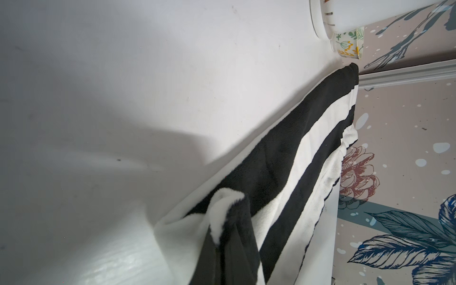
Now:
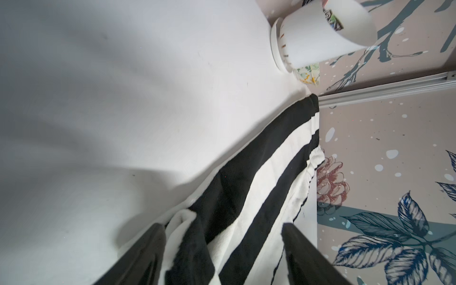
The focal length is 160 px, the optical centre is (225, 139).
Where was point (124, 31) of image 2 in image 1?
out of view
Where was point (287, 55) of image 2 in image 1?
[331, 13]
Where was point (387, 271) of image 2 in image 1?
[415, 276]
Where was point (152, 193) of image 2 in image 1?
[149, 182]
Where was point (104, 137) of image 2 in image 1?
[69, 92]
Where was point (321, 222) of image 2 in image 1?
[341, 216]
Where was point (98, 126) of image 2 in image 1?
[57, 73]
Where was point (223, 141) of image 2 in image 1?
[247, 118]
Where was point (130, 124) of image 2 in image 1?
[114, 76]
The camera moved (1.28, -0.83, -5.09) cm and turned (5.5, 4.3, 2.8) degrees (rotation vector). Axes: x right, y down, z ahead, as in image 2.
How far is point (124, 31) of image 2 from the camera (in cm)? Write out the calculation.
Match in image 1: out of view, so can't triangulate
Depth by eye ≈ 13.5 cm
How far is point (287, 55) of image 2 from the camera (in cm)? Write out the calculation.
Match in image 1: (331, 13)
Lens distortion: small, but non-square pixels can throw off triangulation
Depth by eye ≈ 35.8 cm
